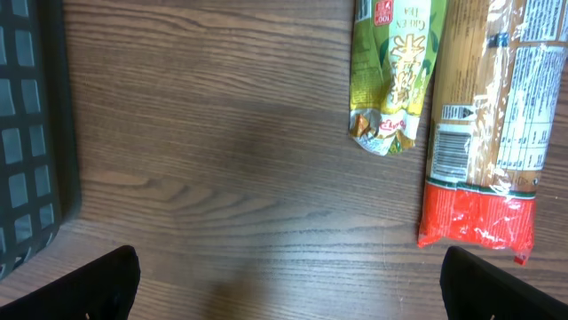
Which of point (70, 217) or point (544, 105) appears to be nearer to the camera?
point (544, 105)

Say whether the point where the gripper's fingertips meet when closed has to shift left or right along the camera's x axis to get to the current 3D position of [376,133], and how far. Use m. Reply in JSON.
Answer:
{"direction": "right", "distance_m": 0.070}

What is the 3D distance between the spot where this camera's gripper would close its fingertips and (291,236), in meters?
0.199

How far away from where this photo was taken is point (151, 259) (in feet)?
1.055

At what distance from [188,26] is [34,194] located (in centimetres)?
19.9

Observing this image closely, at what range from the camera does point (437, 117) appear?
0.222m

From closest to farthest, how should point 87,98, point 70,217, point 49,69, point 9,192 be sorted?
point 9,192
point 49,69
point 87,98
point 70,217

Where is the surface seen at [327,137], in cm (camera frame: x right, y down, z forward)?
(3.8, -2.2, 26.0)

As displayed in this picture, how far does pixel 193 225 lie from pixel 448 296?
0.263 m

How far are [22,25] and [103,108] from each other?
8.5cm

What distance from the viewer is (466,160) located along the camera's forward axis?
0.212 metres

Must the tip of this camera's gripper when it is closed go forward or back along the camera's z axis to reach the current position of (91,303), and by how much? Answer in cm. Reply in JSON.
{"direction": "back", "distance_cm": 2.0}

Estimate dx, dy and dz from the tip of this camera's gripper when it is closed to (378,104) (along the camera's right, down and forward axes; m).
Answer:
(0.070, -0.076, 0.120)

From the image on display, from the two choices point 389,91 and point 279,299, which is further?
point 279,299

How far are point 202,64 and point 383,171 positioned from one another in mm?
190

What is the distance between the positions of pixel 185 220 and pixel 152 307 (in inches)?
4.99

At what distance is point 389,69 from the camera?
0.197 metres

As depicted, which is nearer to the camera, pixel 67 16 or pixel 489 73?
pixel 489 73

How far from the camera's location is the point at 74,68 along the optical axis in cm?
28.0

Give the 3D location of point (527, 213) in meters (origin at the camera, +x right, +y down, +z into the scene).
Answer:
(0.178, 0.038, 0.209)

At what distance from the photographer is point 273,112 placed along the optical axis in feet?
0.860

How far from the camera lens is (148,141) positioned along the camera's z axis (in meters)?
0.287

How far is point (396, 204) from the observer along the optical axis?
0.266 meters

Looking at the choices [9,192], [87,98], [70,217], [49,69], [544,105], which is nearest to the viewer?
[544,105]

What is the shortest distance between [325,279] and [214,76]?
228mm

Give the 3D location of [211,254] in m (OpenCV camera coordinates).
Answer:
(-0.079, 0.100, 0.308)

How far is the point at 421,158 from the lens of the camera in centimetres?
25.3
